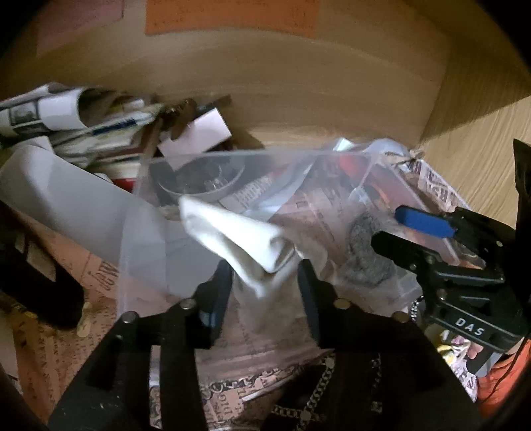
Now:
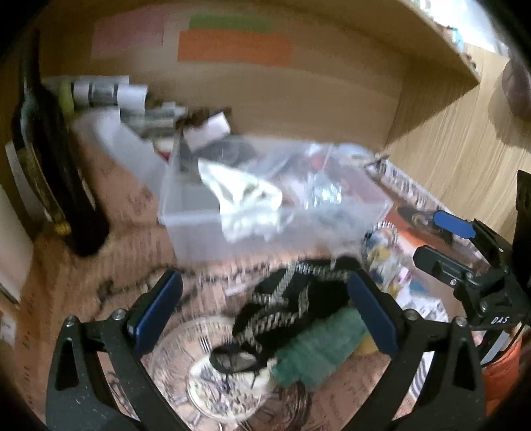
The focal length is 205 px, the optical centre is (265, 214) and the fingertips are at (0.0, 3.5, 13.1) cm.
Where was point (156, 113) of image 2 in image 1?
[107, 126]
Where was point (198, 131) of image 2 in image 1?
[181, 139]
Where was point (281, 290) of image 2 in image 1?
[314, 402]
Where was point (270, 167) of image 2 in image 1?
[289, 180]
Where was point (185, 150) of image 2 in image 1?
[163, 170]
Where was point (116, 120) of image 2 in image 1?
[47, 153]
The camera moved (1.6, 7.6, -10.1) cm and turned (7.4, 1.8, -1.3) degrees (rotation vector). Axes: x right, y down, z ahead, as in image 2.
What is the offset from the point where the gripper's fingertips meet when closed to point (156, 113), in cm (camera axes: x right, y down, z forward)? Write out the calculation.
Match in image 1: (107, 126)
Lens distortion: too large to triangulate
Depth ≈ 22.4 cm
Right of the camera ≈ -14.9 cm
Down from the camera ≈ -13.8 cm
From the fingertips = (right, down, depth) - fingertips = (-14.9, -13.8, 22.4) - (0.0, 3.5, 13.1) = (-14.9, -17.3, 9.3) cm
Between the fingers? no
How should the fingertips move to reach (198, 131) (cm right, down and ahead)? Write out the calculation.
Match in image 1: (181, 139)
Lens distortion: too large to triangulate
Depth ≈ 28.7 cm
Right of the camera ≈ -10.4 cm
Down from the camera ≈ -13.0 cm
From the fingertips = (right, down, depth) - fingertips = (-10.4, -13.0, 28.7) - (0.0, 3.5, 13.1) = (-10.4, -16.5, 15.6) cm
Between the fingers? no
